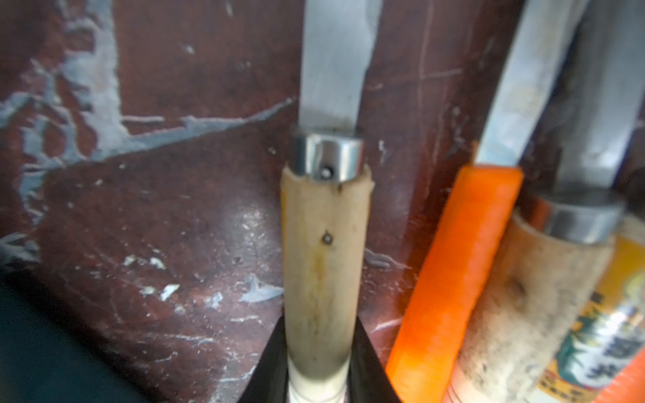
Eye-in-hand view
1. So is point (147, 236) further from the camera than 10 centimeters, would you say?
Nope.
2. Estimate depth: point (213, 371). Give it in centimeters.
12 centimeters.
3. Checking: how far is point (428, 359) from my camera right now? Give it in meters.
0.08 meters.
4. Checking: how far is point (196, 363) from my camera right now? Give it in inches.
5 inches.
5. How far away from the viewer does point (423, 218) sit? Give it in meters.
0.07 meters.
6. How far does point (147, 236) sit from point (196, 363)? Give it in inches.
3 inches.
